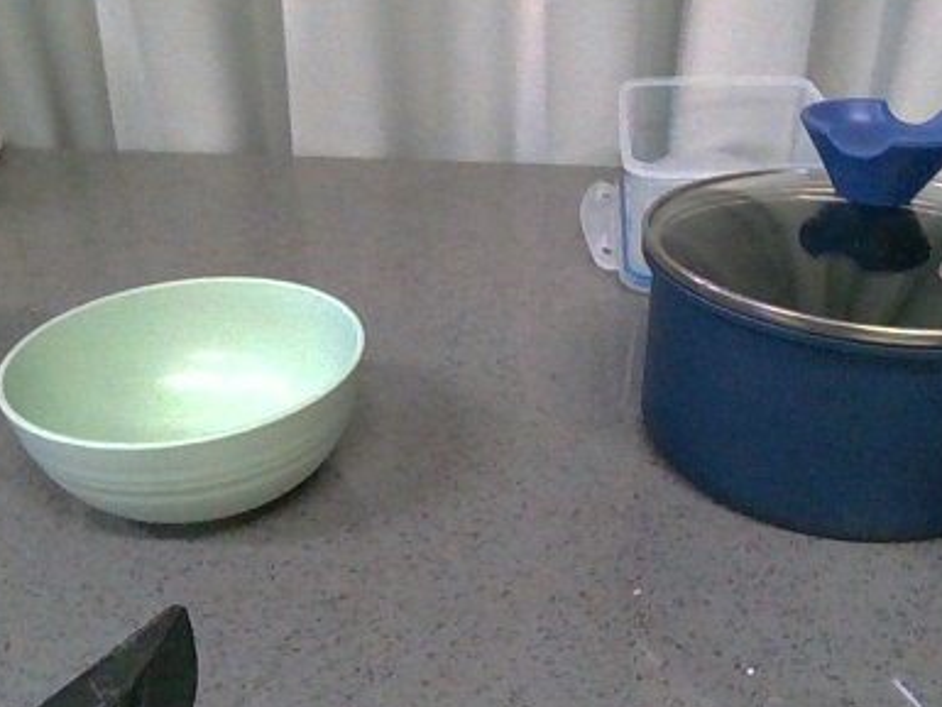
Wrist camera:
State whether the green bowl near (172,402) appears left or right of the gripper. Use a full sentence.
The side of the gripper that the green bowl near (172,402) is on is the left.

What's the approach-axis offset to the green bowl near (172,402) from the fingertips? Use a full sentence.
The forward distance from the fingertips along the approach axis to the green bowl near (172,402) is 29.7 cm.

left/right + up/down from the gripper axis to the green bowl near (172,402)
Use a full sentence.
The alignment correction needed for the green bowl near (172,402) in gripper coordinates is 15.2 cm to the left and 13.9 cm down.

